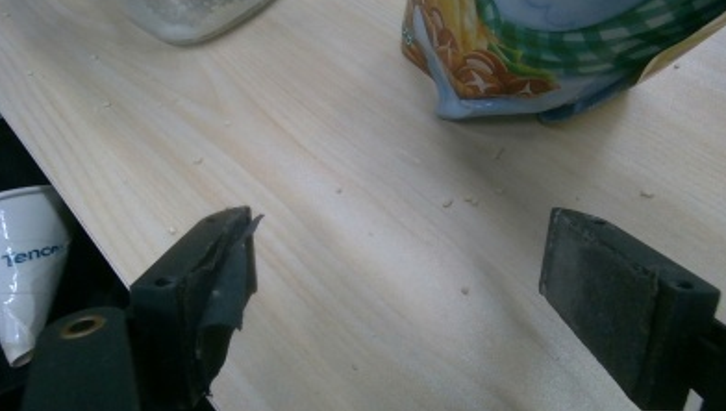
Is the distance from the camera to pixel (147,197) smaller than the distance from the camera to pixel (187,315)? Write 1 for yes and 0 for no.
0
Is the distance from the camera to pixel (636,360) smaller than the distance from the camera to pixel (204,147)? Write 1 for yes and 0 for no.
1
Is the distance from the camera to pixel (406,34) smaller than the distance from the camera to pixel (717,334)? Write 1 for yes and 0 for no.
0
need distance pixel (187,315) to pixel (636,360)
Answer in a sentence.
distance from pixel (187,315) to pixel (636,360) is roughly 7.3cm
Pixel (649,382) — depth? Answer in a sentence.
The scene depth at pixel (649,382) is 6.5cm.
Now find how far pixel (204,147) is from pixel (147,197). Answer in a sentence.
In the real scene, pixel (147,197) and pixel (204,147) are separated by 2.7cm, point to point.
